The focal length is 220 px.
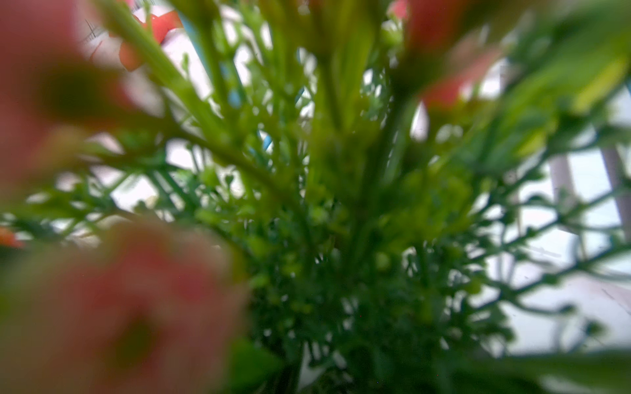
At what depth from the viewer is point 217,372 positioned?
65 mm

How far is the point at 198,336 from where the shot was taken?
6.2cm

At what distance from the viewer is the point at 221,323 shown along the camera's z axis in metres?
0.066

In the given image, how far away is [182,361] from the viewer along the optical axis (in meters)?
0.058

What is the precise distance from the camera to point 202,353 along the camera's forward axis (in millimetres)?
62
